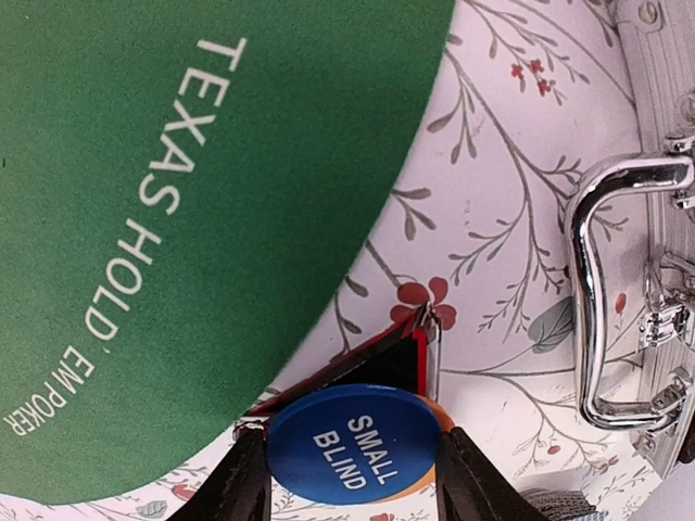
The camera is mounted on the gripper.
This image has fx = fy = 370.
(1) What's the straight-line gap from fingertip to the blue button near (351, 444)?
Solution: 6 millimeters in a straight line.
